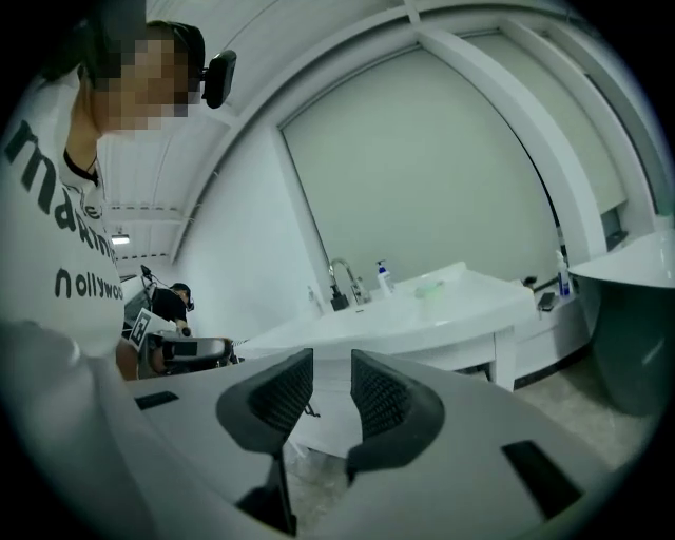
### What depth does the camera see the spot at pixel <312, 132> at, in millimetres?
Roughly 1051 millimetres

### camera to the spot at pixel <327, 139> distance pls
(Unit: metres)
Roughly 1.01 metres

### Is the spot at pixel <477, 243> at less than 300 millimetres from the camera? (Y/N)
N

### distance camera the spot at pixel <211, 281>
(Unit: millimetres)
Roughly 1734 millimetres

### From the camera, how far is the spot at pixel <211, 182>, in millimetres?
Roughly 1550 millimetres

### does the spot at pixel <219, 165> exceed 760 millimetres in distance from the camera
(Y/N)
Y

